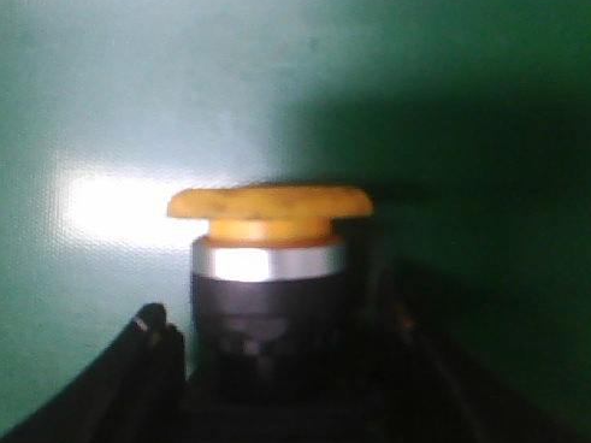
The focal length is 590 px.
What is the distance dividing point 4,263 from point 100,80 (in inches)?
1.92

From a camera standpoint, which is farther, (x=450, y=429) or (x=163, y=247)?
(x=163, y=247)

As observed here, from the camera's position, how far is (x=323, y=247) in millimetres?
101

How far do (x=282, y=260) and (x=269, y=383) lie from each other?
20mm

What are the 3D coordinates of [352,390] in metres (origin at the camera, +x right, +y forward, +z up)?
(0.008, 0.083, -0.023)

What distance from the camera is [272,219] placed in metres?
0.100

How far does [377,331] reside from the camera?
12.5 cm

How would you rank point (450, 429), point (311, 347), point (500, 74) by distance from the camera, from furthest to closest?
point (500, 74) → point (311, 347) → point (450, 429)

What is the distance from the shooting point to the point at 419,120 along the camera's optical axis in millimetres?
127

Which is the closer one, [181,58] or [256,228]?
[256,228]

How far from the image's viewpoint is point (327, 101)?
0.421 feet

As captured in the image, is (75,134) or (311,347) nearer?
(311,347)

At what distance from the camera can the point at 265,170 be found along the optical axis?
0.428 ft

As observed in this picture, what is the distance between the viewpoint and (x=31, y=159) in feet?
0.443

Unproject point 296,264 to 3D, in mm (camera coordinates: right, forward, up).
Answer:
(0, 98, -7)

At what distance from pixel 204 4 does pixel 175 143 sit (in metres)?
0.032

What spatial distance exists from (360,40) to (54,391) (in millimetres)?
106

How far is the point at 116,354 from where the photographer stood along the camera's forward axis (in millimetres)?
95

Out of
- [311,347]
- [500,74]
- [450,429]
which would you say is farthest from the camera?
[500,74]

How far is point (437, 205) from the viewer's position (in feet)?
0.422

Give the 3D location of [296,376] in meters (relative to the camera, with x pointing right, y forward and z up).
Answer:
(0.000, 0.098, -0.025)

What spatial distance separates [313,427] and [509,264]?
59mm
